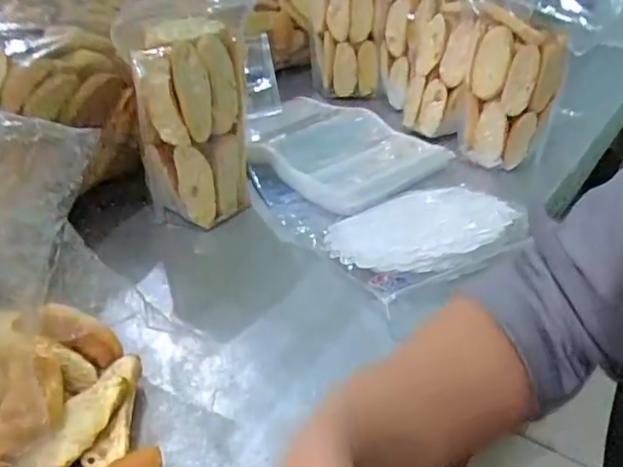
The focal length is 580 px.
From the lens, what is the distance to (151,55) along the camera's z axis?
0.535 meters

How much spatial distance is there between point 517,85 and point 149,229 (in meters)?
0.478

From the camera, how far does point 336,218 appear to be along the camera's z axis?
648 millimetres

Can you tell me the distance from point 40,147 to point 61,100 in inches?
9.12

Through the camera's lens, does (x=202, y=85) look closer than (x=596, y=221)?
No

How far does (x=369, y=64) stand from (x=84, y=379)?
2.317ft

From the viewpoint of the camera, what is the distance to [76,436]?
1.253 feet

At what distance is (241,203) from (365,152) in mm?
174

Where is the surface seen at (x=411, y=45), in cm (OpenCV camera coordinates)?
(15.6, -29.3, 89.4)

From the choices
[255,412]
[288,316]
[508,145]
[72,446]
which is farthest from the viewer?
[508,145]

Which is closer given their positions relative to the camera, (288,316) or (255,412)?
(255,412)

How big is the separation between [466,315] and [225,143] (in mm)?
375

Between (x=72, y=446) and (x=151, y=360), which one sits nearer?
(x=72, y=446)

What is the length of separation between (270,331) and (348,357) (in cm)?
7.2

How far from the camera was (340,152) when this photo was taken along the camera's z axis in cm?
73.9

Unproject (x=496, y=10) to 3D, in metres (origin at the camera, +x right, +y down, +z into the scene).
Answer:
(0.264, -0.318, 0.809)

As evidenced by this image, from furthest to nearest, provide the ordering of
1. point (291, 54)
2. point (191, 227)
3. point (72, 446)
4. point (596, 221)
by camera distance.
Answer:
1. point (291, 54)
2. point (191, 227)
3. point (72, 446)
4. point (596, 221)

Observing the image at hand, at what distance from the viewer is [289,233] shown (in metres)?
0.641

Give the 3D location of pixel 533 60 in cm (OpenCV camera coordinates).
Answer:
(27.0, -21.1, 68.5)

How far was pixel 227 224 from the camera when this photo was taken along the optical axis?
66.1 cm

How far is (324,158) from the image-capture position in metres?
0.725

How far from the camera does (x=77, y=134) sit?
1.186 ft

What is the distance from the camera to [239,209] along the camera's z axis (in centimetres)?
69.4
